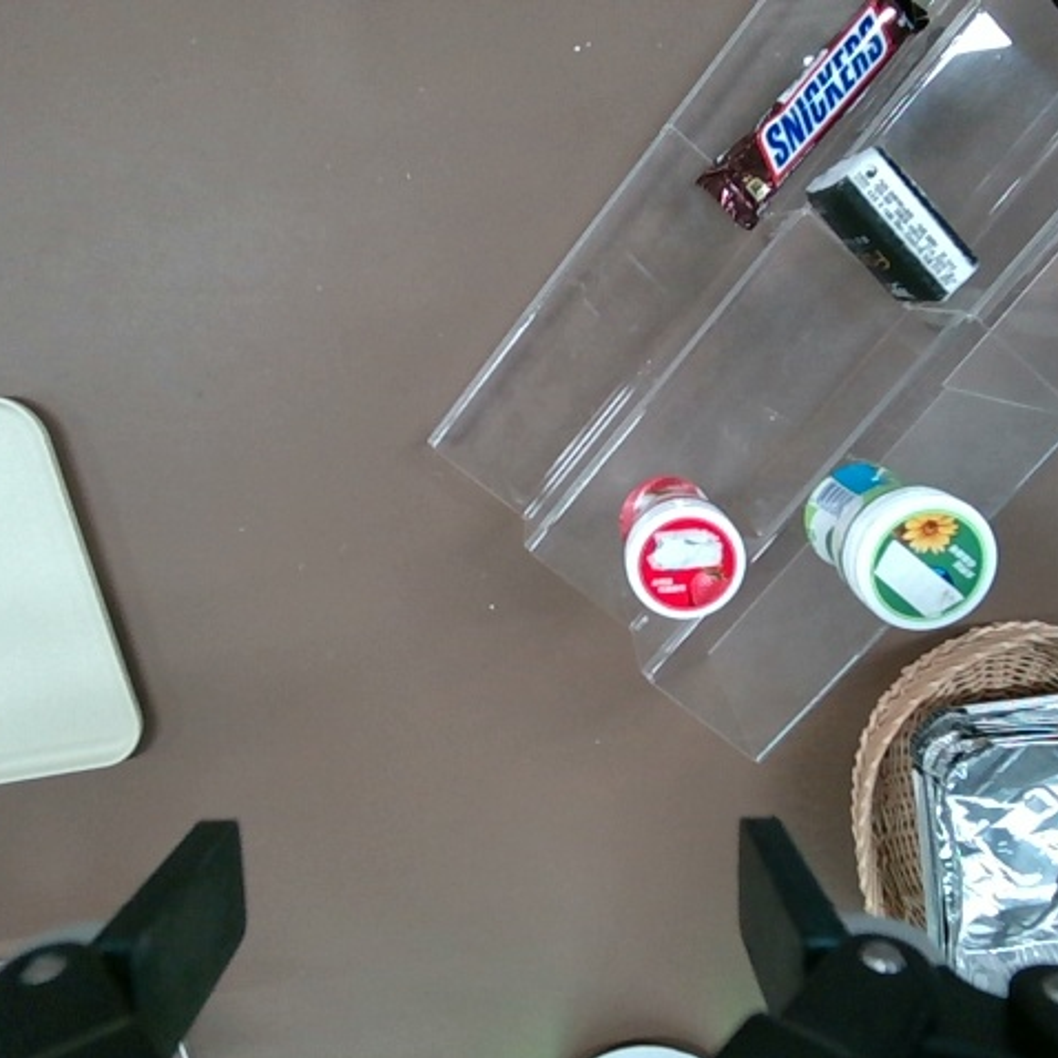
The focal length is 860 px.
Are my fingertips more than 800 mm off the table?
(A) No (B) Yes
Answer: A
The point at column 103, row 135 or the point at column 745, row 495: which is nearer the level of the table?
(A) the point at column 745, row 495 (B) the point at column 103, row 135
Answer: B
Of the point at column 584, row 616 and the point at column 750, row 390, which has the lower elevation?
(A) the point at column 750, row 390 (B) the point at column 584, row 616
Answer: B
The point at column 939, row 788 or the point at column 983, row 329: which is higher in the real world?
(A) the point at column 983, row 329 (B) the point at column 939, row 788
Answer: A
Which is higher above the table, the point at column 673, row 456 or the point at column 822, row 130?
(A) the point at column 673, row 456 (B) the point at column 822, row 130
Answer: A
